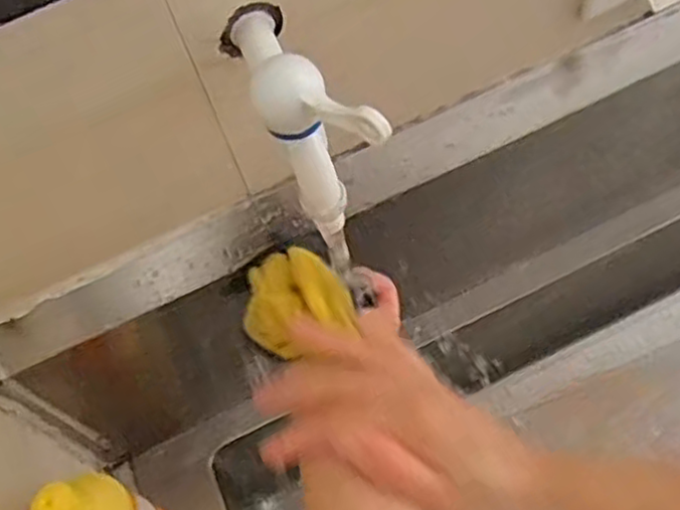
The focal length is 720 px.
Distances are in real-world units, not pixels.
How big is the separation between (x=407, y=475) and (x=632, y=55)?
37.1 centimetres

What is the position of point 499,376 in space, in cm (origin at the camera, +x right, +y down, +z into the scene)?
(19.2, 14.7, 86.6)

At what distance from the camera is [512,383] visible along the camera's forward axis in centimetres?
85.5

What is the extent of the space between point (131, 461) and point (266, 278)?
0.34 m

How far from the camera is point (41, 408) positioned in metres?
0.55

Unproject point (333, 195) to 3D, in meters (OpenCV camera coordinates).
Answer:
(-0.003, -0.029, 0.349)

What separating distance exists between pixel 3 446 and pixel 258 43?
1.102ft

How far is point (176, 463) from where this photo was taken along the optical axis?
26.57 inches

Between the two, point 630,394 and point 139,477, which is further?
point 630,394

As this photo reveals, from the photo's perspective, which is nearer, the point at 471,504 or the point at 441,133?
the point at 471,504

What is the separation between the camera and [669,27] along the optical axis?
0.54 metres

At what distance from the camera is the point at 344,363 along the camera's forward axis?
393 mm

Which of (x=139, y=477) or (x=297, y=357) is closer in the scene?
(x=297, y=357)

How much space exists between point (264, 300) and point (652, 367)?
610 millimetres

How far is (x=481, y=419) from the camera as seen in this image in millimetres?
374

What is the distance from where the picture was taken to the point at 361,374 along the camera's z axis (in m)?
0.38

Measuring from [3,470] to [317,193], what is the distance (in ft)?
1.04

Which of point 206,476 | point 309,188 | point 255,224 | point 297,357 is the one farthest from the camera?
point 206,476

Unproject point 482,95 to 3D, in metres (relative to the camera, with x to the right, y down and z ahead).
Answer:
(0.104, -0.117, 0.526)

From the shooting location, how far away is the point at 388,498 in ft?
1.11

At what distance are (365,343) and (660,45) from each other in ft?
1.10

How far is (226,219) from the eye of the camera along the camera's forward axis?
1.692 feet

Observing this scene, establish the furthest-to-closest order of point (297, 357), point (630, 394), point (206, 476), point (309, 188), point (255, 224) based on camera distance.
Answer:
point (630, 394), point (206, 476), point (255, 224), point (297, 357), point (309, 188)
